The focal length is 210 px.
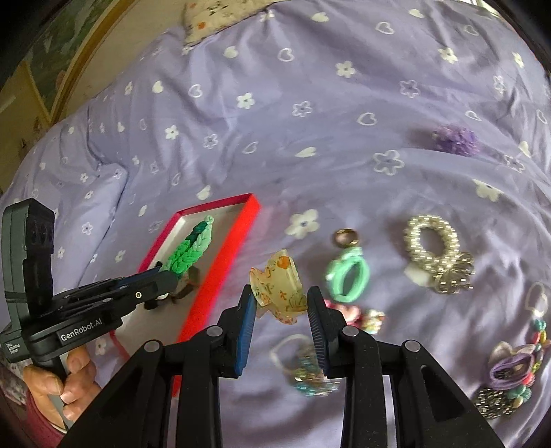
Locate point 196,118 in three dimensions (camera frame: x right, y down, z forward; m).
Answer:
(-0.216, -0.308, 0.461)

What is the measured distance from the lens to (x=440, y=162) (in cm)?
20.5

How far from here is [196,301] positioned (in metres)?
0.204

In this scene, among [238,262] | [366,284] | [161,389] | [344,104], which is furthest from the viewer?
[344,104]

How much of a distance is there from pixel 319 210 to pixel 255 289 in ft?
0.502

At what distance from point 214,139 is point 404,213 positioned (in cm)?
46.7

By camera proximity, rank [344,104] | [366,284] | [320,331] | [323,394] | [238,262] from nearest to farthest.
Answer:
[320,331], [323,394], [366,284], [238,262], [344,104]

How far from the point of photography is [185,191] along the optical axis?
471 millimetres

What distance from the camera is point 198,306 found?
0.205 m

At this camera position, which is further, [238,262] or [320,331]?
[238,262]

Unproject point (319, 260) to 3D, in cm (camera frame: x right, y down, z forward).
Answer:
(4.1, 2.5, 21.2)

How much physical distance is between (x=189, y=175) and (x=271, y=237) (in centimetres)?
34.9

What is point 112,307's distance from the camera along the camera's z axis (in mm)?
100

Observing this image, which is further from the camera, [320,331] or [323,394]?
[323,394]

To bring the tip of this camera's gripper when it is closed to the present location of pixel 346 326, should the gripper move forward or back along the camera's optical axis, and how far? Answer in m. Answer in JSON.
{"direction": "back", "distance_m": 0.050}

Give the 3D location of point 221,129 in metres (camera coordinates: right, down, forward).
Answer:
(-0.144, -0.267, 0.468)

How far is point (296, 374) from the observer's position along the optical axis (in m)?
0.144

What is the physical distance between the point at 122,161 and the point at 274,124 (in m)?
0.638

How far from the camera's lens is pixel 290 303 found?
0.399 ft

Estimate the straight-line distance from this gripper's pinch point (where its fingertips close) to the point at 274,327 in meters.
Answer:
0.073

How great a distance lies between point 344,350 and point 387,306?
109 millimetres

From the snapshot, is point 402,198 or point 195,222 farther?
point 195,222

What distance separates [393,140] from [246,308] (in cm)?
32.8

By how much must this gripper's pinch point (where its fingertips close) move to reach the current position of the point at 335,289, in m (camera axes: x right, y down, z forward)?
(0.047, 0.010, 0.047)

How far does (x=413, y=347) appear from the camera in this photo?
6.1 cm

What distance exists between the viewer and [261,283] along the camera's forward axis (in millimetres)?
130

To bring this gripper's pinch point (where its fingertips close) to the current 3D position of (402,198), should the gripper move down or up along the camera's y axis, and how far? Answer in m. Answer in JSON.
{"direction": "up", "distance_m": 0.079}
